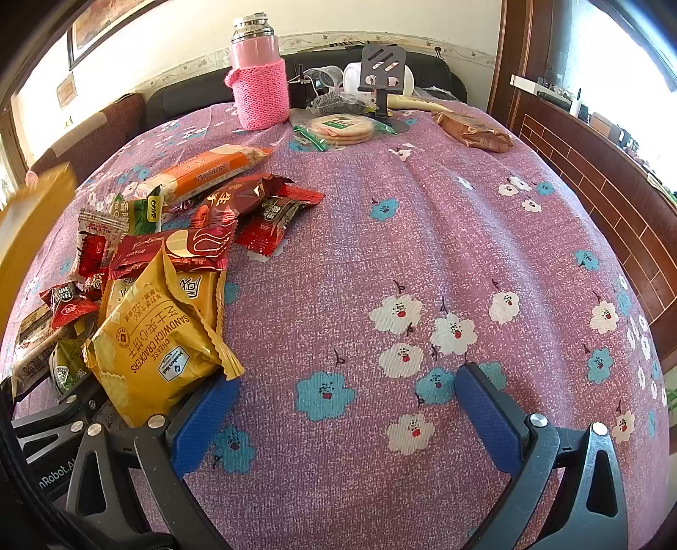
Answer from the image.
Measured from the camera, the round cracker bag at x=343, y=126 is 25.8 cm away.
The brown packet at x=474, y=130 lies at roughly 23.8 cm from the camera.
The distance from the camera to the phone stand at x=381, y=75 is 25.0 cm.
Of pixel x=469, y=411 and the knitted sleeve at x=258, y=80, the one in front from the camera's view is pixel x=469, y=411.
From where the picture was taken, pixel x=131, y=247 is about 11.7 cm away.
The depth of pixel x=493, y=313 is 12.5 cm.
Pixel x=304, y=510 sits 7.6 cm from the camera.
